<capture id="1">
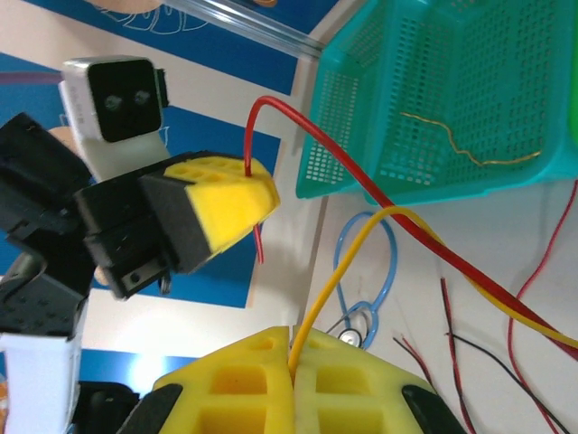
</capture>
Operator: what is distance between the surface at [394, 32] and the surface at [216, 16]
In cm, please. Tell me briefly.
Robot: Roughly 44.1 cm in a straight line.
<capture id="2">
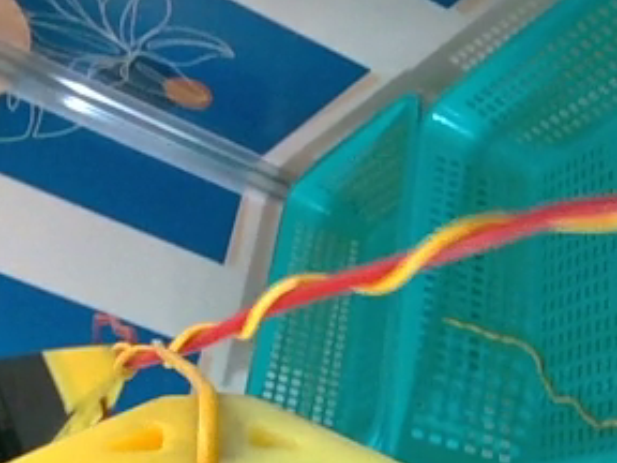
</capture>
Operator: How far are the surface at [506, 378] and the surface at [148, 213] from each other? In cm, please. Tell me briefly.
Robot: Straight line: 49.2 cm.
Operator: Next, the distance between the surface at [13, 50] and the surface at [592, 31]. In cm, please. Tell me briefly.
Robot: Roughly 63.6 cm in a straight line.
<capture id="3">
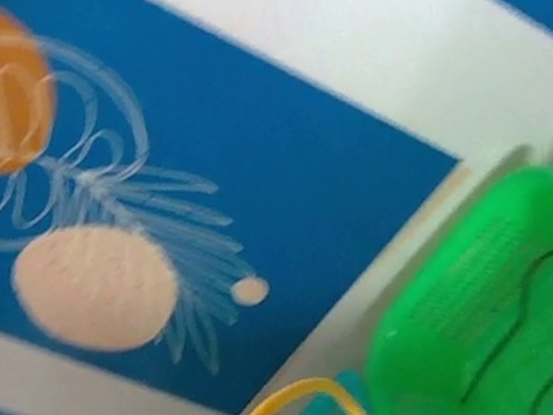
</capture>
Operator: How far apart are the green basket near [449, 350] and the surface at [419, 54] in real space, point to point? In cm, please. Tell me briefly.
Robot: approx 29.6 cm
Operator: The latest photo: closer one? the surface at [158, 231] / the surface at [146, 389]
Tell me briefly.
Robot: The closer one is the surface at [158, 231].
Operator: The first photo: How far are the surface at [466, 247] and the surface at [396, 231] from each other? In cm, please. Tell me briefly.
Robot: My estimate is 14.4 cm.
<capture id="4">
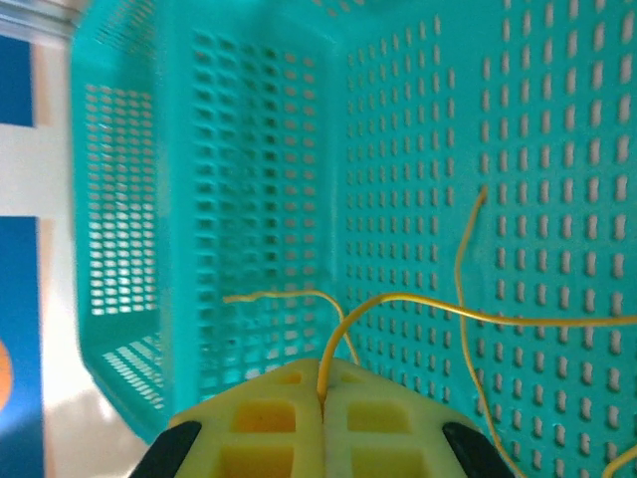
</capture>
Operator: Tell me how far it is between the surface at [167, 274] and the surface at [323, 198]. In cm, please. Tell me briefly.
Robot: Somewhere around 10.9 cm.
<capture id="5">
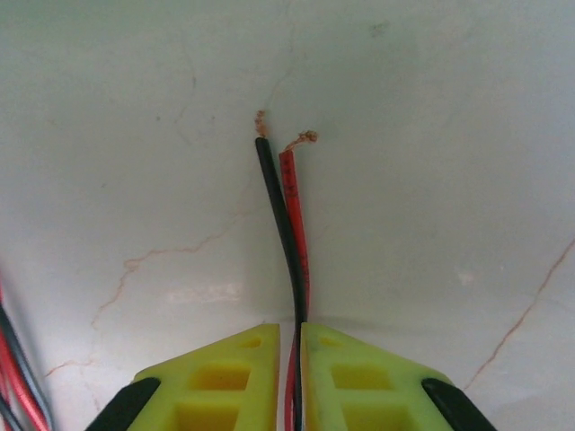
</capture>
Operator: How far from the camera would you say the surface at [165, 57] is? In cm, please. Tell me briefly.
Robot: Maybe 8.0 cm.
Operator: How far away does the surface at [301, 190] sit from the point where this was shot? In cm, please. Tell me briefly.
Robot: Maybe 8.7 cm.
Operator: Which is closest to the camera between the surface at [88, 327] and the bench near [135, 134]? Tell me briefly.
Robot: That would be the bench near [135, 134].
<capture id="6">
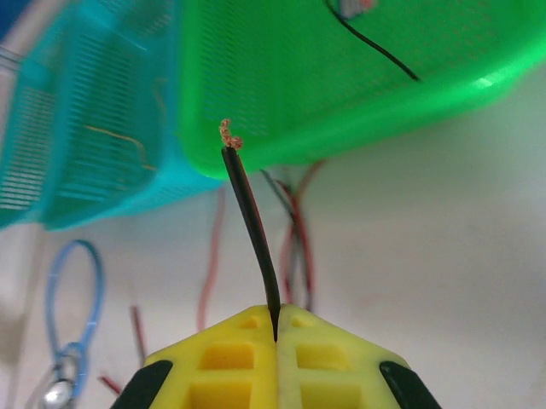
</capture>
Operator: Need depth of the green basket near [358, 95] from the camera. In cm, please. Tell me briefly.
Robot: The camera is 28.2 cm from the green basket near [358, 95].
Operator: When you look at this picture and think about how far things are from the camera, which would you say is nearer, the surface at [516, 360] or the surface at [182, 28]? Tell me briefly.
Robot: The surface at [516, 360].
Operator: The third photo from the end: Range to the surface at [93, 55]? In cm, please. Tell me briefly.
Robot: It's roughly 40.3 cm from the lens.
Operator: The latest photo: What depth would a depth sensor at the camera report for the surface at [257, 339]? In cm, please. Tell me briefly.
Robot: It's about 7.2 cm away.
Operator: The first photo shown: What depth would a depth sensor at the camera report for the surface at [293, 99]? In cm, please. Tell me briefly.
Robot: Around 87.2 cm.
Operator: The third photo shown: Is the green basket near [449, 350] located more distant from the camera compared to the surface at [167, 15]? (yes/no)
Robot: Yes
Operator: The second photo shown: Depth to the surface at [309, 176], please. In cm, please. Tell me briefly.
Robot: It's about 97.3 cm away.
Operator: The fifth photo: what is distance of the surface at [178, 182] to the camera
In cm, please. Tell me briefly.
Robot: The surface at [178, 182] sits about 9.1 cm away.
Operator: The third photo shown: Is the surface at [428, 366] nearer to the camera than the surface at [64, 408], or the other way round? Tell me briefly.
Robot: The surface at [428, 366] sits closer.
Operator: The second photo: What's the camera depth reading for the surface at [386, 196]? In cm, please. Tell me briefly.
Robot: Somewhere near 94.9 cm.
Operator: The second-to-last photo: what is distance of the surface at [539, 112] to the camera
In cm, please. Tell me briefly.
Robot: 7.3 cm, roughly.
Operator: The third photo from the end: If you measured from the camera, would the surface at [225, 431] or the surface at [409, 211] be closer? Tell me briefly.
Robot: It looks like the surface at [225, 431] is nearer.
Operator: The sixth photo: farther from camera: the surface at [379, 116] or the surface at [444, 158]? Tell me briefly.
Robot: The surface at [444, 158] lies farther out.
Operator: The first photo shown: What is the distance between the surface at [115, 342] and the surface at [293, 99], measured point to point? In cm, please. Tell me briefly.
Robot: They're about 68.0 cm apart.
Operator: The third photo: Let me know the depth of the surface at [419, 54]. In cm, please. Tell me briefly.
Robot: The depth is 57.8 cm.
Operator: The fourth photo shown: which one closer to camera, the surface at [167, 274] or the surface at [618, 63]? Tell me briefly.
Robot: I'd say the surface at [618, 63].
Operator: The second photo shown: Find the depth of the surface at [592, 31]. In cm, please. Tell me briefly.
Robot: It's roughly 65.0 cm from the lens.
